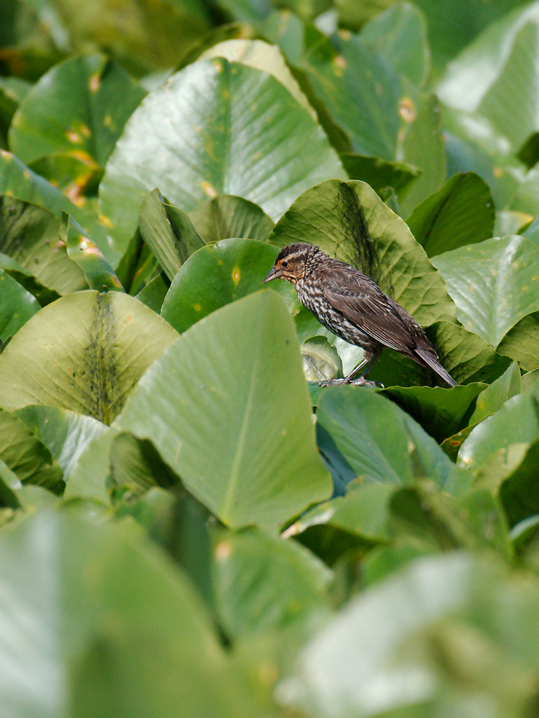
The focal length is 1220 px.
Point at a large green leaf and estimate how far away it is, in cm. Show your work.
Pixel: (214, 144)
Edges: (107, 168), (318, 125)
Size in the image = √((318 − 107)² + (168 − 125)²) = 215 px
Actual size ≈ 16.5 cm
Distance from the camera = focal length × actual size / size in the image = 1220 × 16.5 / 215 = 93.6 cm
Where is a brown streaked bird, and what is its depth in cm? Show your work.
Pixel: (354, 309)
Edges: (279, 252), (455, 385)
Size in the image = √((455 − 279)² + (385 − 252)²) = 221 px
Actual size ≈ 18.8 cm
Distance from the camera = focal length × actual size / size in the image = 1220 × 18.8 / 221 = 103.8 cm
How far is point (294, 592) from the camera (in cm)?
58.7
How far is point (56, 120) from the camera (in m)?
1.026
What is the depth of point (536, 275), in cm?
81.3
